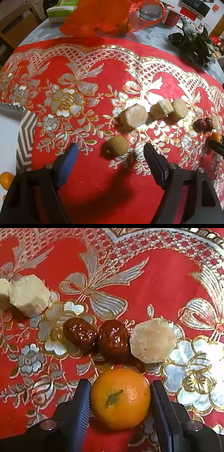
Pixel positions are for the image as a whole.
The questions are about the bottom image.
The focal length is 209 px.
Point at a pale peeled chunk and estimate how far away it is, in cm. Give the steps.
Location: (152, 341)
Edge pixels: (130, 350), (174, 334)
Apparent size = sqrt((174 - 130)**2 + (350 - 334)**2) = 47 px
Actual size ~ 2.9 cm
Depth = focal length * actual size / apparent size = 209 * 2.9 / 47 = 12.9 cm
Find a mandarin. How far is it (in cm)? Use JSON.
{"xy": [121, 398], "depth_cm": 10.2}
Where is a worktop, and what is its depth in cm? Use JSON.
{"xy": [207, 260], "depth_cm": 15.4}
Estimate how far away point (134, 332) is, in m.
0.129
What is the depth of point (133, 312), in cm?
15.2
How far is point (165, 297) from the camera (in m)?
0.150
